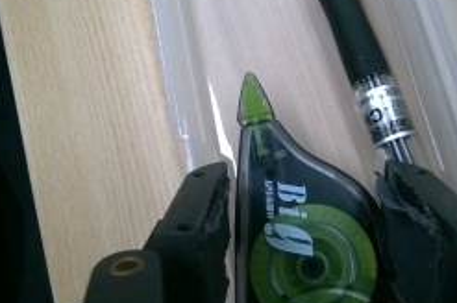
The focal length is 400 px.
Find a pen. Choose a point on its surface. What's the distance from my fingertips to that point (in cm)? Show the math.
Where the fingertips would meet: at (305, 187), depth: about 11.2 cm
Pen: at (378, 95), depth: about 11.2 cm
Ahead = object depth - fingertip depth = 11.2 - 11.2 = 0.0 cm
Right of the fingertips: about 2.1 cm
Down from the fingertips: about -2.6 cm
Distance = sqrt(ahead^2 + right^2 + down^2) = sqrt(0.0^2 + 2.1^2 + (-2.6)^2) = 3.3 cm
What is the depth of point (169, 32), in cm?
14.0
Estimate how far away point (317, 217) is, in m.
0.083
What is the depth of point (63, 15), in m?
0.150
